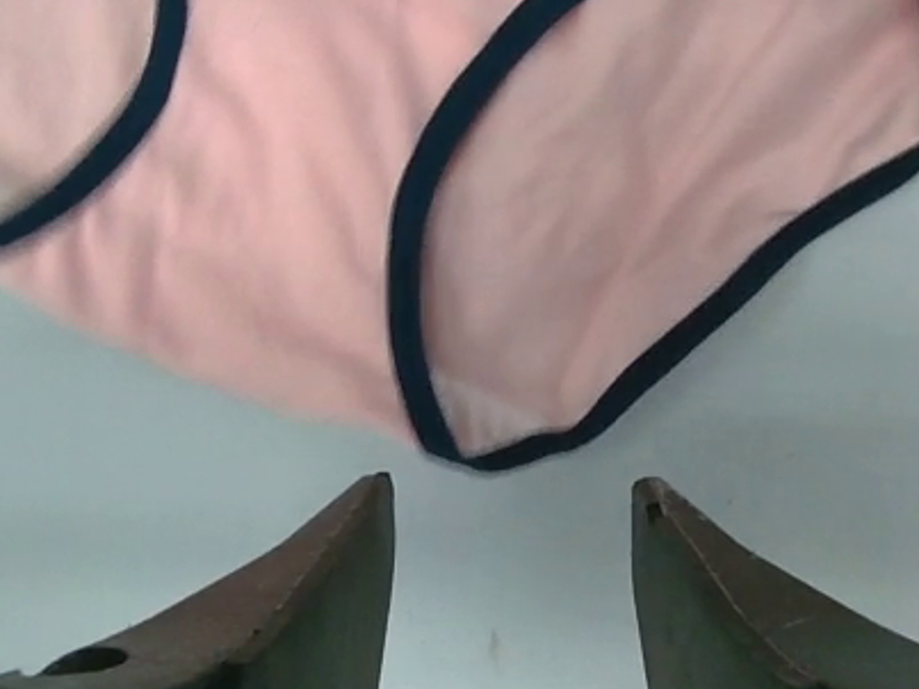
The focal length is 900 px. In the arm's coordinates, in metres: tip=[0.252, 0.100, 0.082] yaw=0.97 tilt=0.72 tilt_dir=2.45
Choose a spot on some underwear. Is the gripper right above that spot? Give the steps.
Underwear: pixel (418, 140)
Where the gripper would land: (489, 414)
Offset right in the image ≈ -0.016 m
Offset up in the image ≈ 0.064 m
Image right, in the arm's axes = (cos(yaw), sin(yaw)) = (cos(0.97), sin(0.97)) = (0.565, 0.825)
Image up, in the arm's axes = (-sin(yaw), cos(yaw)) = (-0.825, 0.565)
Move = offset right × image right + offset up × image up = -0.016 × (0.565, 0.825) + 0.064 × (-0.825, 0.565) = (-0.062, 0.023) m
Target = tip + move = (0.252, 0.100) + (-0.062, 0.023) = (0.190, 0.123) m
Distance to move = √((-0.062)² + 0.023²) = 0.066 m
Lined up (within 0.02 m)? 0.066 ≥ 0.02, so no
